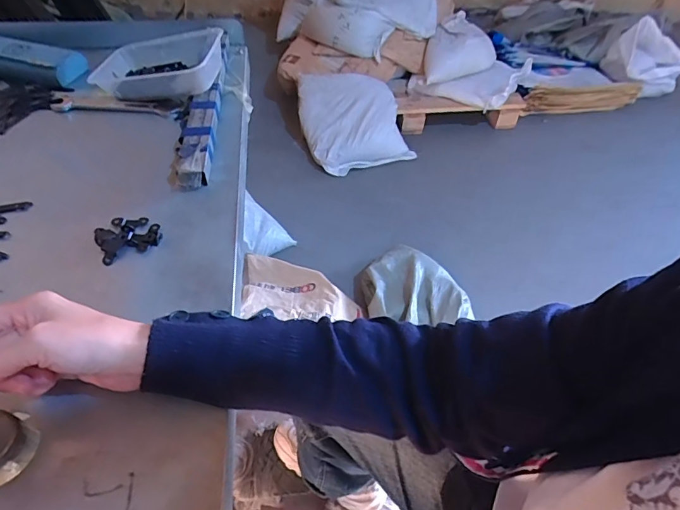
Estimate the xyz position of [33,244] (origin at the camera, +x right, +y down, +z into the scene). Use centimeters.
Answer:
(-28.6, -1.0, 41.3)

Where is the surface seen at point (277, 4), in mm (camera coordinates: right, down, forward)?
(-367, -1464, 2580)

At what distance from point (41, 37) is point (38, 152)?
26.3 centimetres

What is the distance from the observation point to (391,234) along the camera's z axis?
1.87 meters

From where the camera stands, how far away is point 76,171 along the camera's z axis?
0.49 metres

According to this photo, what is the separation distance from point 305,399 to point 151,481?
11.0 cm

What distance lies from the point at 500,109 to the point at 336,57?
0.81m

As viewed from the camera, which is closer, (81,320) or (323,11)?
(81,320)

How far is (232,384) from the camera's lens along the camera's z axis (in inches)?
11.85

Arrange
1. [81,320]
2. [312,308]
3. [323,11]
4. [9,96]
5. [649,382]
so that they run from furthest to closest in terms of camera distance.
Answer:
1. [323,11]
2. [312,308]
3. [9,96]
4. [81,320]
5. [649,382]

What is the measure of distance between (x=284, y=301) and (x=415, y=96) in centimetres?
126.7

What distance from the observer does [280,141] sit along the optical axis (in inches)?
73.28

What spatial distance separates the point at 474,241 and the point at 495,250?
9.5 cm

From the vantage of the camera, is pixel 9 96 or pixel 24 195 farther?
pixel 9 96

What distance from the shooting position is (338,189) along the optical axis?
182.8 cm

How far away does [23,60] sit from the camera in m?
0.59

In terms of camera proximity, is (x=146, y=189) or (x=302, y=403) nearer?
(x=302, y=403)

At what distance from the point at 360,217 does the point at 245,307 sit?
793 millimetres

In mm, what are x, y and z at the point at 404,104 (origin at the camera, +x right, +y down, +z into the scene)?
(299, -702, 2056)

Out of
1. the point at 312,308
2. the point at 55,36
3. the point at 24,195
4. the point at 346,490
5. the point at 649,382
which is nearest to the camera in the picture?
the point at 649,382

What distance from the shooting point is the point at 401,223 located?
1.88 meters

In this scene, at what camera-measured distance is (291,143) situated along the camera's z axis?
75.10 inches

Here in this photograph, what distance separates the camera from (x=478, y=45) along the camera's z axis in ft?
7.18
